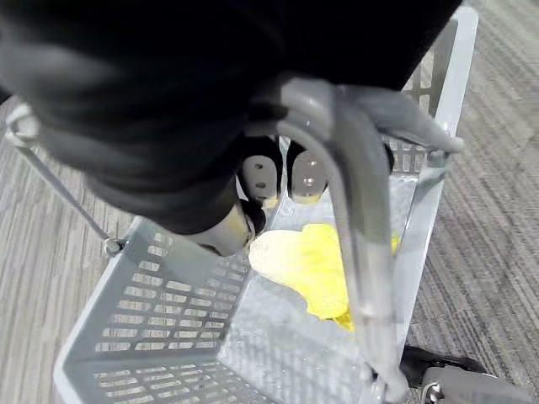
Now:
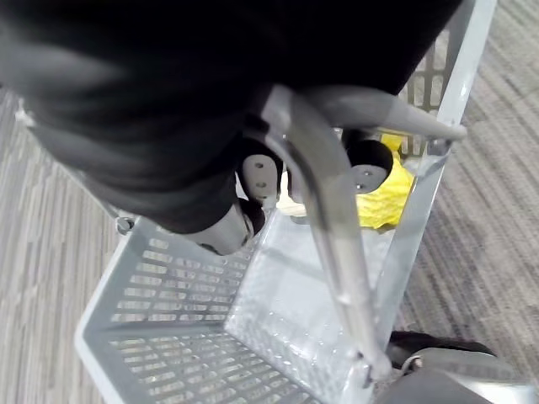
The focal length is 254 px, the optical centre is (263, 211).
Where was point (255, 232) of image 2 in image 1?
on the gripper
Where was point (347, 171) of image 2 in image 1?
moved
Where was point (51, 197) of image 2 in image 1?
[19, 221]
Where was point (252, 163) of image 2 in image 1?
on the gripper
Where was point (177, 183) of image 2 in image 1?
on the gripper
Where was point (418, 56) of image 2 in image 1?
on the gripper
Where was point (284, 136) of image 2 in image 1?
moved
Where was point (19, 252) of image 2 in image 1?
out of view
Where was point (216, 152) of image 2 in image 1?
on the gripper
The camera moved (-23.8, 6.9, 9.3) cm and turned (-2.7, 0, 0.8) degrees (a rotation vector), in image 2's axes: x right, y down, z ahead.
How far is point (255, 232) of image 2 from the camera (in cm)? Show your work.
Same point in image 1: it moves with the camera, so can't triangulate
Depth by eye ~ 12.1 cm
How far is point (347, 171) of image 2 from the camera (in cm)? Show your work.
Same point in image 1: it moved, so can't triangulate
Depth by eye ~ 6.2 cm
